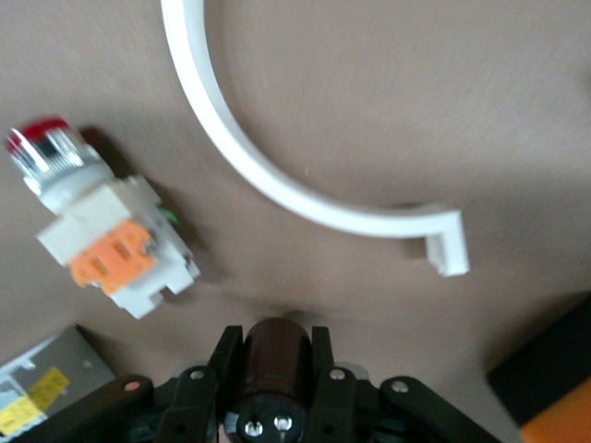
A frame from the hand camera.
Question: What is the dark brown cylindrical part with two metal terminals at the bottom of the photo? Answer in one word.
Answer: Capacitor

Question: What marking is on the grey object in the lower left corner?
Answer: It has a yellow patch on its surface.

Question: Of the surface at x=433, y=259 and the surface at x=65, y=338, which has the smaller depth? Answer in a sentence.
Answer: Measured from the camera, the closer of the surface at x=433, y=259 and the surface at x=65, y=338 is the surface at x=433, y=259.

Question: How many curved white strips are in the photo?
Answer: Just one

